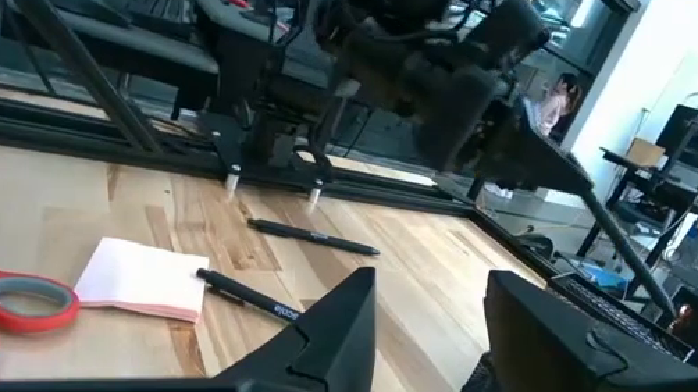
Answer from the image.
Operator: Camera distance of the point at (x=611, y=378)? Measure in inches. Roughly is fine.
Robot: 2 inches
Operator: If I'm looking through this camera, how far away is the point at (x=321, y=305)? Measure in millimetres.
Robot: 83 millimetres
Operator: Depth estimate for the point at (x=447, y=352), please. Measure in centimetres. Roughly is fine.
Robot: 38 centimetres
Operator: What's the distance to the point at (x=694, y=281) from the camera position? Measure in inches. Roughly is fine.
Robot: 104 inches
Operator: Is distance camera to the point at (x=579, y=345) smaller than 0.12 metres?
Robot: Yes
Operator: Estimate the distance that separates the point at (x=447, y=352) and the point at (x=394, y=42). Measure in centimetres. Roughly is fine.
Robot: 26 centimetres
